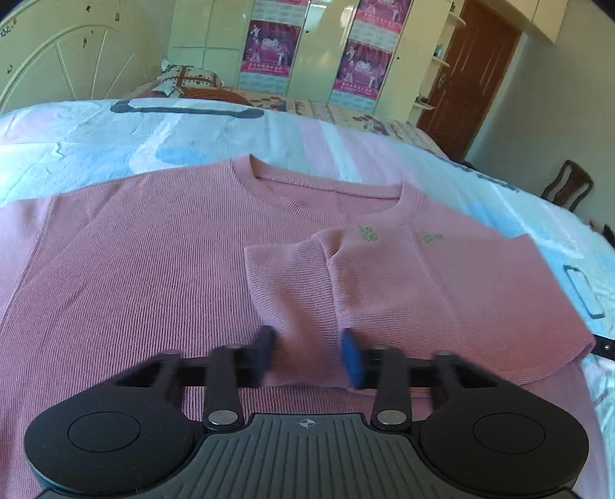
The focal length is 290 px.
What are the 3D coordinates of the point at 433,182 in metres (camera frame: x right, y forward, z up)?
(0.171, 0.359, 0.117)

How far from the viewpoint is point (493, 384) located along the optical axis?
2.75 inches

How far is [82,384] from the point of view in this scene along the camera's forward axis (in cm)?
9.7

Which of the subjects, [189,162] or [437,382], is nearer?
[437,382]

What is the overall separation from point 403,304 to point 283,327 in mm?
77

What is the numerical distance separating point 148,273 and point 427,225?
24.3cm

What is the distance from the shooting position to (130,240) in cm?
16.3

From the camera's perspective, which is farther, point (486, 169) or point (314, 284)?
point (486, 169)

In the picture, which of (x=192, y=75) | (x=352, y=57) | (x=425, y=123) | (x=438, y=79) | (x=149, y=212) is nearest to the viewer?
(x=149, y=212)

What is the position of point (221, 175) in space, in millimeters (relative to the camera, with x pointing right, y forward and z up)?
(-76, 235, 80)

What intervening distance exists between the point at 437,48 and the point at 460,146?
130.2cm

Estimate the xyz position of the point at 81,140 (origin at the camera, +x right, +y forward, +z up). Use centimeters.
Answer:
(-26.7, 23.4, 14.8)

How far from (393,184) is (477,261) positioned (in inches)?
5.23

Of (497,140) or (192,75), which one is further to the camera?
(497,140)

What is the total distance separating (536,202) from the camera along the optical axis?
1.626 ft

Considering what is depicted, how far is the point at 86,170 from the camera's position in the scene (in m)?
0.204

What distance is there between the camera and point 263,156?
0.941ft

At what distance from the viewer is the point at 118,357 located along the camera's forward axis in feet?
0.372

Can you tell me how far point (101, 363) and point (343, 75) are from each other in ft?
7.970

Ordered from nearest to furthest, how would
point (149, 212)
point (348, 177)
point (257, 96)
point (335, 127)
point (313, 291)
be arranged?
point (313, 291) → point (149, 212) → point (348, 177) → point (335, 127) → point (257, 96)

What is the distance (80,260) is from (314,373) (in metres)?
0.157

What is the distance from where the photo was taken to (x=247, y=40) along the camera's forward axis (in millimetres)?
1619

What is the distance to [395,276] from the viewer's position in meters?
0.186
